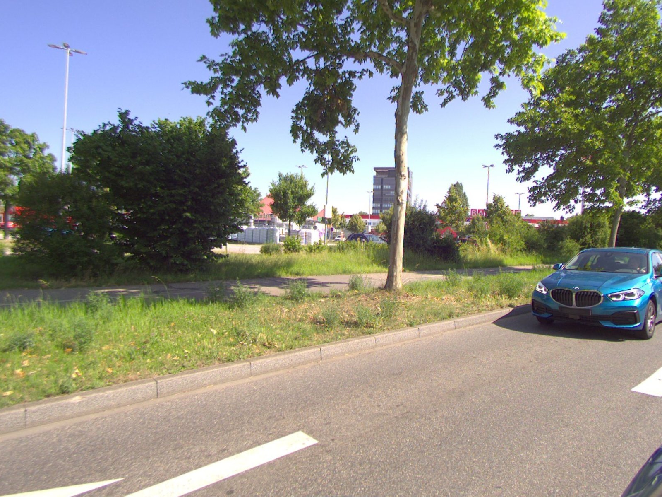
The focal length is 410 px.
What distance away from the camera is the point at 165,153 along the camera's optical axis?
1335 cm

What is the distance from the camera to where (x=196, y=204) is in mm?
12827

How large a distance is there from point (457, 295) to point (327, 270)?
273 inches

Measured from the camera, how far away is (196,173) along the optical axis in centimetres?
1303

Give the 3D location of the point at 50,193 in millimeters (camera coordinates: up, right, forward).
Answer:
(1426, -7550, 11272)

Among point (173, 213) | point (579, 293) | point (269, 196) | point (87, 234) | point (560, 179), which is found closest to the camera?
point (579, 293)

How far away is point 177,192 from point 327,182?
29.3 metres

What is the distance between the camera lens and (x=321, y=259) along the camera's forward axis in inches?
676

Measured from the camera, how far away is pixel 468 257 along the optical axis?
77.3 feet

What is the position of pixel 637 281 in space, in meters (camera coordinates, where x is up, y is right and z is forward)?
(-0.52, 4.94, 6.48)

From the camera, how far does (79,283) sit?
10653mm

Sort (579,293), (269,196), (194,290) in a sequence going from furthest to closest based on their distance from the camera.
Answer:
(269,196)
(194,290)
(579,293)

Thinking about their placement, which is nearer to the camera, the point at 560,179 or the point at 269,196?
the point at 560,179

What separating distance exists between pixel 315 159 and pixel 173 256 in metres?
5.50

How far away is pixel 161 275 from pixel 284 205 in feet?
94.6

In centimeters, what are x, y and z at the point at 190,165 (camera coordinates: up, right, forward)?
(246, -434, 1285)

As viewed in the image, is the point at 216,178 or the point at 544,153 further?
the point at 544,153

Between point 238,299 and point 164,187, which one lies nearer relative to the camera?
point 238,299

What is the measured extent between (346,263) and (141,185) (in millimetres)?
8091

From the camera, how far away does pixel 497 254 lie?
82.0 feet

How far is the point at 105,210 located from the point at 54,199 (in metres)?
1.32

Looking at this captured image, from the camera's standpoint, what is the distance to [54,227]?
1117 cm

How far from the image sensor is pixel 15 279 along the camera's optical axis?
11.3 metres
